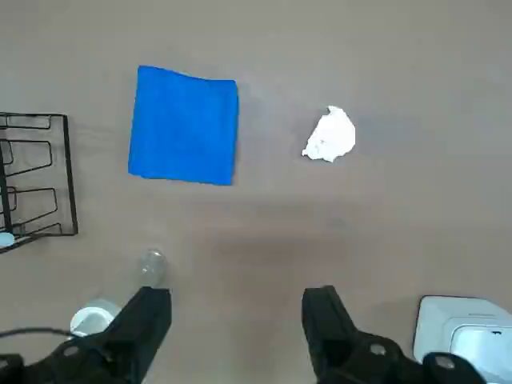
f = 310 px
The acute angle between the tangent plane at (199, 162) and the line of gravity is 87°.
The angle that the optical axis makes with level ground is 82°.
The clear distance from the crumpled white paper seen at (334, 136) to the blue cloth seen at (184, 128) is 12 cm.
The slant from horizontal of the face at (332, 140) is 11°.
